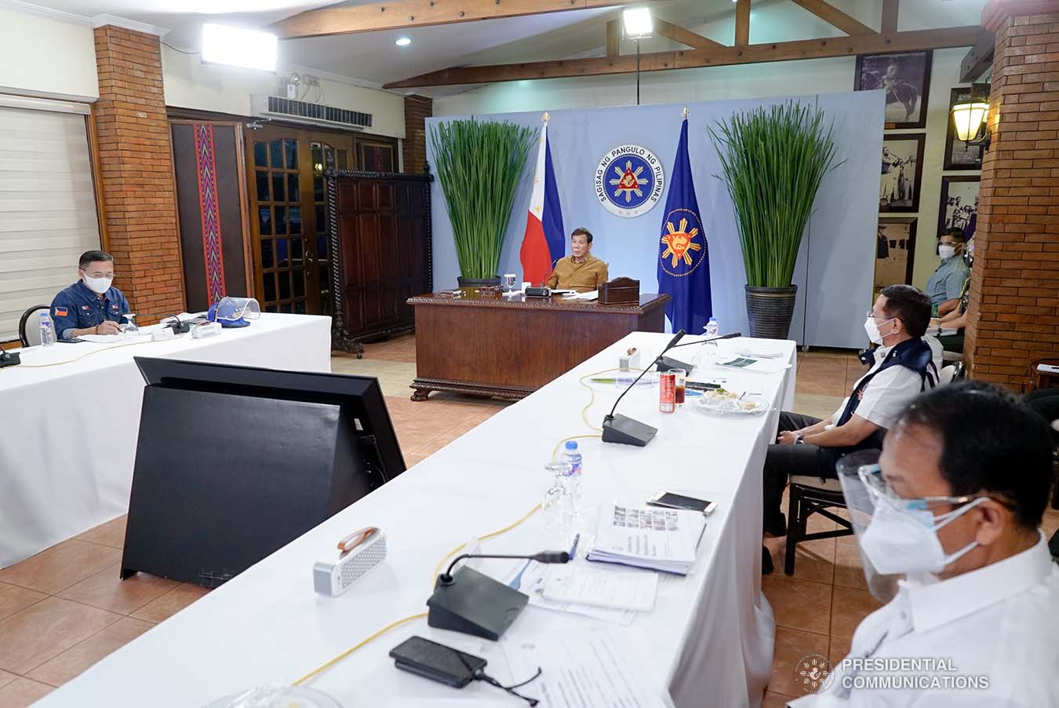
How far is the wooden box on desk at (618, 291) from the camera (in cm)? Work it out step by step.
Edge pixels: (597, 291), (639, 291)
True span ~ 28.7 cm
Span in pixels = 639 - 597 = 42 px
Focal length ~ 730 px
Depth = focal length * true span / span in pixels = 730 * 28.7 / 42 = 498.8 cm
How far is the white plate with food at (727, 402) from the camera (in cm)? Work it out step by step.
Edge pixels: (695, 399), (768, 408)
True span ~ 26.9 cm
Span in pixels = sqrt((768 - 695)**2 + (408 - 399)**2) = 74 px
Depth = focal length * true span / span in pixels = 730 * 26.9 / 74 = 265.4 cm
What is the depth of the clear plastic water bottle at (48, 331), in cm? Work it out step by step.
Edge pixels: (44, 313), (50, 345)
True span ~ 18.3 cm
Span in pixels = sqrt((50 - 44)**2 + (345 - 313)**2) = 33 px
Depth = focal length * true span / span in pixels = 730 * 18.3 / 33 = 404.8 cm
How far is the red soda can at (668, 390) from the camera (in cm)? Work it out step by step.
Edge pixels: (668, 371), (666, 413)
True span ~ 15.4 cm
Span in pixels = sqrt((668 - 666)**2 + (413 - 371)**2) = 42 px
Depth = focal length * true span / span in pixels = 730 * 15.4 / 42 = 267.7 cm
